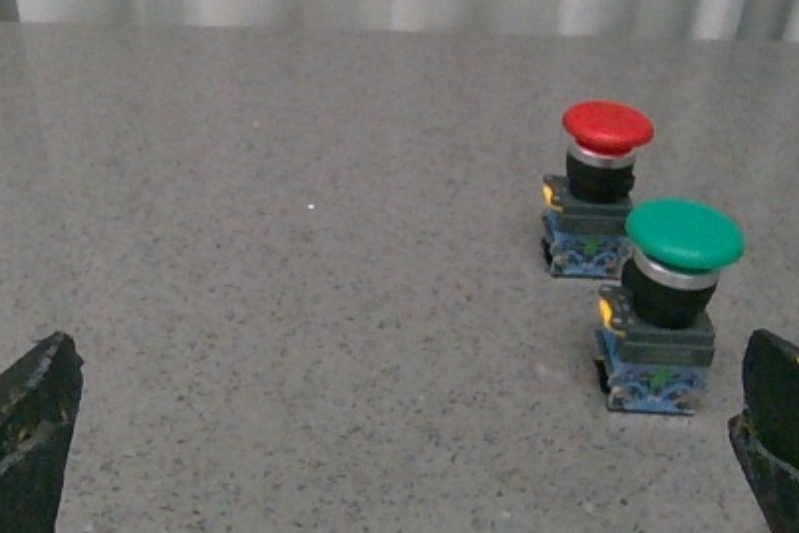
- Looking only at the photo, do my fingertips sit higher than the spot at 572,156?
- no
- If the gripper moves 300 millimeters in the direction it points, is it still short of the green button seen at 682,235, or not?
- no
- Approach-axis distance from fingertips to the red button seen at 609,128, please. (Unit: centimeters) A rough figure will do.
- 22 centimeters
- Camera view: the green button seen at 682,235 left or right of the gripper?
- right
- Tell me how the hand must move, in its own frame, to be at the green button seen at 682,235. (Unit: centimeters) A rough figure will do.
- 11 centimeters right / 8 centimeters down / 14 centimeters forward
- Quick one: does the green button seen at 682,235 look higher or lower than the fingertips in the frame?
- higher
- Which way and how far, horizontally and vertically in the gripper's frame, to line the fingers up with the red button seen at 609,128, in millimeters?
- 110 millimeters right / 79 millimeters down
